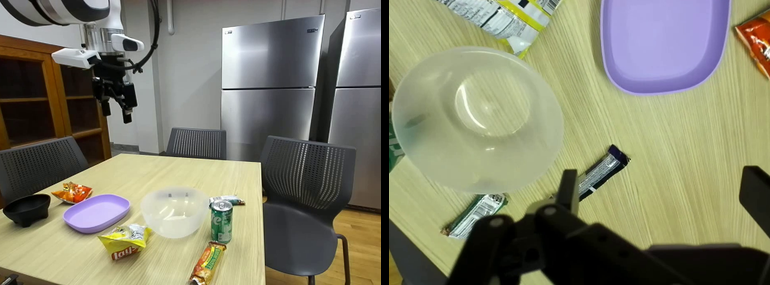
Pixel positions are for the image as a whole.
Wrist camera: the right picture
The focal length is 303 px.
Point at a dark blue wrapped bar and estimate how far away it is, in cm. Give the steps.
Position in the image: (603, 171)
Endpoints: (591, 166), (606, 181)
Apparent size = √((606 - 591)² + (181 - 166)²) = 21 px
Real size ≈ 3.7 cm
Distance = focal length × real size / apparent size = 303 × 3.7 / 21 = 53.4 cm
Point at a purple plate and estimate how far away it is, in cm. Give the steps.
Position in the image: (666, 85)
Endpoints: (601, 48), (725, 48)
Apparent size = 725 - 601 = 124 px
Real size ≈ 18.3 cm
Distance = focal length × real size / apparent size = 303 × 18.3 / 124 = 44.7 cm
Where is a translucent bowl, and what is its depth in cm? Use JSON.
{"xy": [477, 120], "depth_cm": 46.0}
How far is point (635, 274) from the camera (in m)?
0.074
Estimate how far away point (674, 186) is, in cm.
58.7
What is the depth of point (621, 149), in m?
0.528
